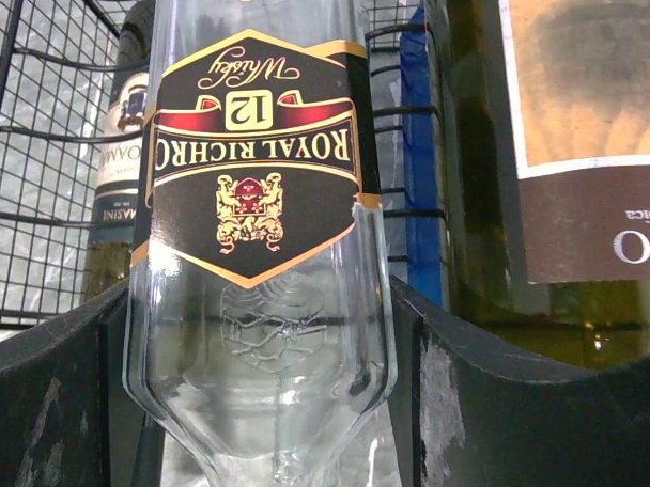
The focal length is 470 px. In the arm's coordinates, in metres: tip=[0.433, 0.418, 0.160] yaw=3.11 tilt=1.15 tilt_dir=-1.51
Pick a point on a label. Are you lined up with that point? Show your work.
Label: at (259, 172)
Going straight down, the gripper lands at: (270, 286)
Gap right in the image ≈ 0.007 m, ignoring height (the point only appears left of the landing spot because of the viewpoint)
Gap up in the image ≈ 0.021 m
Image right, in the arm's axes = (cos(yaw), sin(yaw)) = (cos(3.11), sin(3.11)) = (-1.000, 0.032)
Image up, in the arm's axes = (-sin(yaw), cos(yaw)) = (-0.032, -1.000)
Move = gap right × image right + gap up × image up = 0.007 × (-1.000, 0.032) + 0.021 × (-0.032, -1.000) = (-0.008, -0.021) m
Target = tip + move = (0.433, 0.418) + (-0.008, -0.021) = (0.425, 0.397) m
Length of the move = √((-0.008)² + (-0.021)²) = 0.022 m
Lined up (within 0.02 m)? 0.022 ≥ 0.02, so no
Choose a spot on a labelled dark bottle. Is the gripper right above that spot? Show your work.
Labelled dark bottle: at (108, 256)
Going straight down, the gripper lands at: (270, 286)
Gap right in the image ≈ -0.100 m
Gap up in the image ≈ 0.027 m
Image right, in the arm's axes = (cos(yaw), sin(yaw)) = (cos(3.11), sin(3.11)) = (-1.000, 0.032)
Image up, in the arm's axes = (-sin(yaw), cos(yaw)) = (-0.032, -1.000)
Move = gap right × image right + gap up × image up = -0.100 × (-1.000, 0.032) + 0.027 × (-0.032, -1.000) = (0.099, -0.030) m
Target = tip + move = (0.433, 0.418) + (0.099, -0.030) = (0.532, 0.388) m
Length of the move = √(0.099² + (-0.030)²) = 0.103 m
Lined up (within 0.02 m)? 0.103 ≥ 0.02, so no
